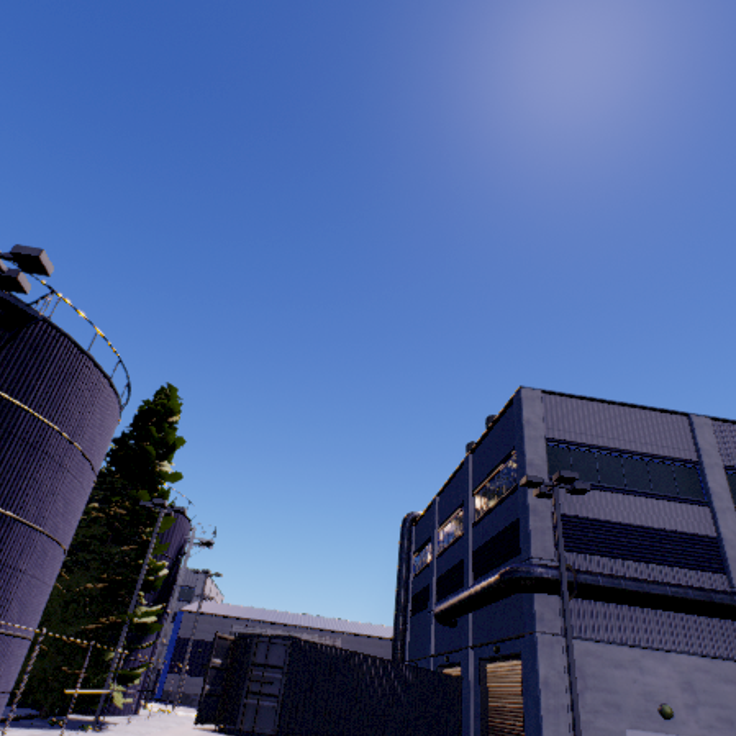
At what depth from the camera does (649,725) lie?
1783cm

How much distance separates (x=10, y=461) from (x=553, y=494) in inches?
728

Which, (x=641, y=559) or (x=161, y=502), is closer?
(x=641, y=559)

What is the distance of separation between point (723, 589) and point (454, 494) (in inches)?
595

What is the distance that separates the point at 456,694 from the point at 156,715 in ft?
81.8

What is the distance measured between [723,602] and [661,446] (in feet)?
22.2

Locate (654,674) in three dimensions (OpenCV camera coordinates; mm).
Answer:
(10061, 10777, 18657)

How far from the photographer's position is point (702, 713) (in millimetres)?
18218

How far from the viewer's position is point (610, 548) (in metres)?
20.8

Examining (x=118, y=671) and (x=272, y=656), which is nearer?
(x=272, y=656)

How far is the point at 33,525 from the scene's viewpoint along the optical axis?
1743 cm

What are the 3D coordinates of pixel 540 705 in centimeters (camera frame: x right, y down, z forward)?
(568, 1117, 1752)

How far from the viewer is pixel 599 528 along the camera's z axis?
21.2 meters

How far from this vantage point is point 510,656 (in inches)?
843

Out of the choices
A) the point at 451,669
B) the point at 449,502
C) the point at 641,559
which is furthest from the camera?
the point at 449,502

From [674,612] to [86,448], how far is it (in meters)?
22.6

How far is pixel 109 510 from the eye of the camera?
88.8 ft

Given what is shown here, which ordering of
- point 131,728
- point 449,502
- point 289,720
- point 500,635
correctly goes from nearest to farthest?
point 289,720, point 500,635, point 131,728, point 449,502

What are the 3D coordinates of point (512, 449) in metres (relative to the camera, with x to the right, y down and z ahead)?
(6.65, 3.81, 24.32)

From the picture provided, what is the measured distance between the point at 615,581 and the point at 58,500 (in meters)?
20.0

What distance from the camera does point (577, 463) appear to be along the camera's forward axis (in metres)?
22.7

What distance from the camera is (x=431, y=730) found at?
19.1m

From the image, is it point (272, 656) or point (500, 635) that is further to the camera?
point (500, 635)
